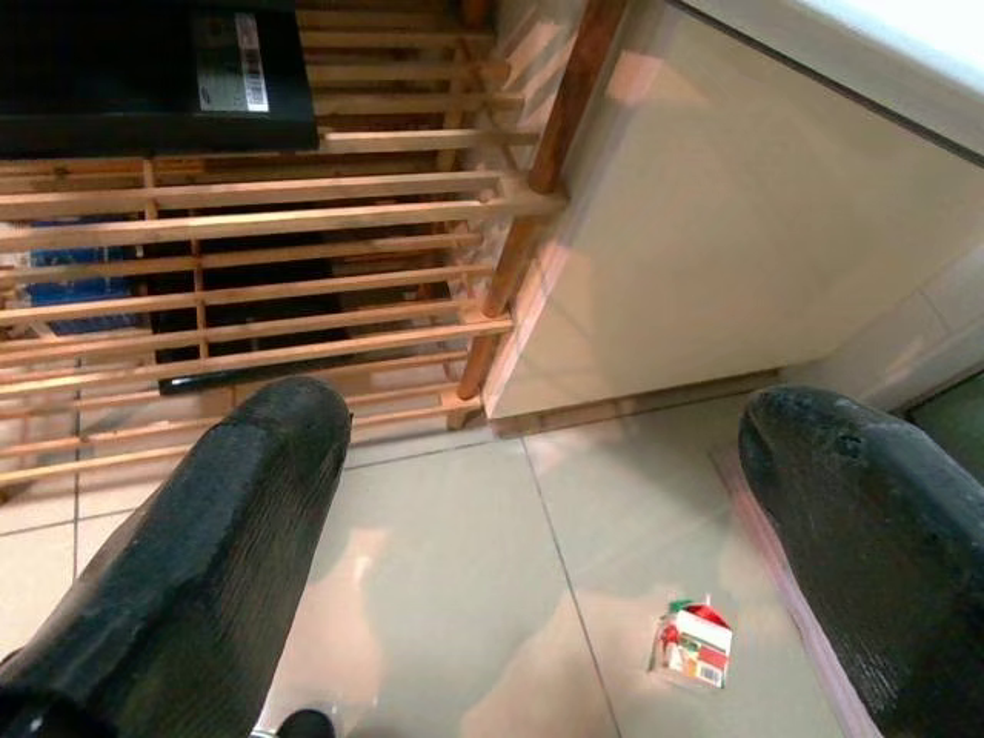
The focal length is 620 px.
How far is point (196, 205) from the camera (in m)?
0.42
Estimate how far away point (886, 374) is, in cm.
90.8
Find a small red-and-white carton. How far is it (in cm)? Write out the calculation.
Pixel: (692, 643)
Endpoints: (655, 632), (730, 648)
Size in pixels = √((730 − 655)² + (648 − 632)²) = 77 px
True size ≈ 9.3 cm
Depth = focal length × true size ÷ size in pixels = 620 × 9.3 ÷ 77 = 74.9 cm
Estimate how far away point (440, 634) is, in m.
0.73
